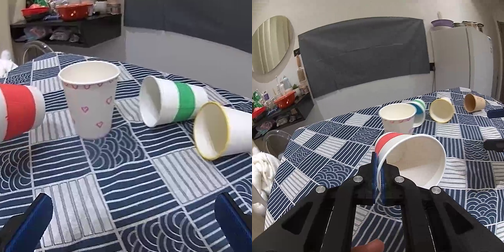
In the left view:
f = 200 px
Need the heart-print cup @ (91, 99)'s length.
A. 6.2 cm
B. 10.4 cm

B.

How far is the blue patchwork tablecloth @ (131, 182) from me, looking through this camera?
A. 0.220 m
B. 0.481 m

A.

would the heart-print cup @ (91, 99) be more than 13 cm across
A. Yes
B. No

B.

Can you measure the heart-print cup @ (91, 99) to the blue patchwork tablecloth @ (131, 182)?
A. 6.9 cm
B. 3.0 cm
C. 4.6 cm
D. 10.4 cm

D.

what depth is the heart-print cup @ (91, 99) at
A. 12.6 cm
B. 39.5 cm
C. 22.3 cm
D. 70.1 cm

C.

